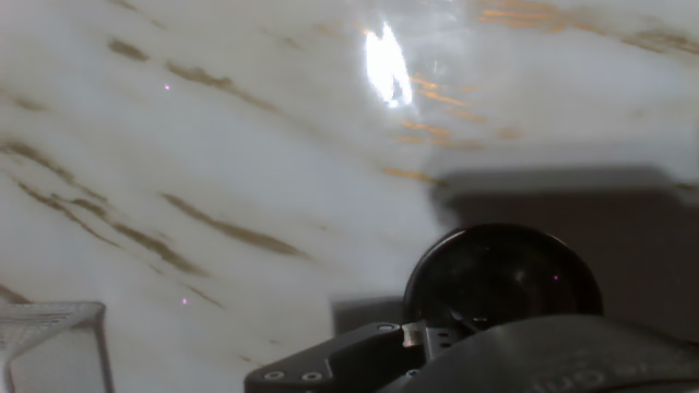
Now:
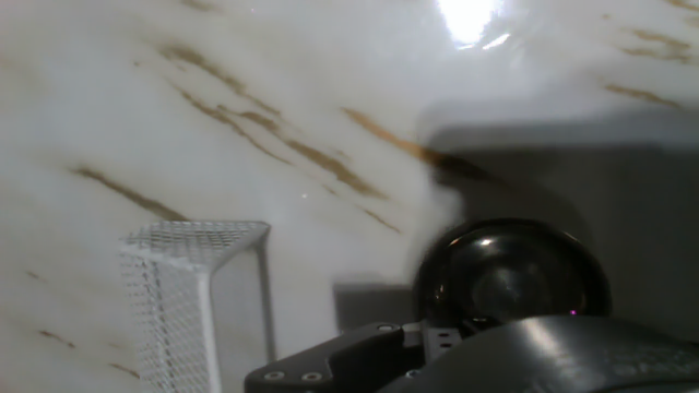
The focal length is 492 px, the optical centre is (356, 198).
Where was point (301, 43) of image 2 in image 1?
[121, 137]
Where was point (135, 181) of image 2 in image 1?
out of view
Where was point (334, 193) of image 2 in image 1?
[160, 272]
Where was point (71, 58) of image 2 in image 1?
out of view
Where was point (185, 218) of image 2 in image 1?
[26, 301]
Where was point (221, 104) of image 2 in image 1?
[54, 193]
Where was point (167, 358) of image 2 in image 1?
out of view
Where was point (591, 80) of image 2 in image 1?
[370, 165]
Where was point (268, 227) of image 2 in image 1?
[102, 307]
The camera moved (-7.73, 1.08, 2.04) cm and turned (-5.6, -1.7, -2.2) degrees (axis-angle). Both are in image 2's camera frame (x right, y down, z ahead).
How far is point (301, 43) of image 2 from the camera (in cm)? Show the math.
In image 1: (121, 137)
Lens distortion: small
With the camera's turn undone = (121, 137) rotated by (5.6, 1.7, 2.2) degrees = (138, 80)
Parallax in x = 138 - 301 = -163 px
Pixels from centre = 138 - 356 = -218 px
Depth = (focal length · move right - pixels from centre · move ahead) / parallax = (492 · (-7.73) - (-218) · 2.04) / (-163) = (-3803.16 - (-444.72)) / (-163) = -3358.44 / (-163) = 20.6 cm
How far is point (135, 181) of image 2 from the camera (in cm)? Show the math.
In image 1: out of view, so can't triangulate
Depth by eye ≈ 23.8 cm
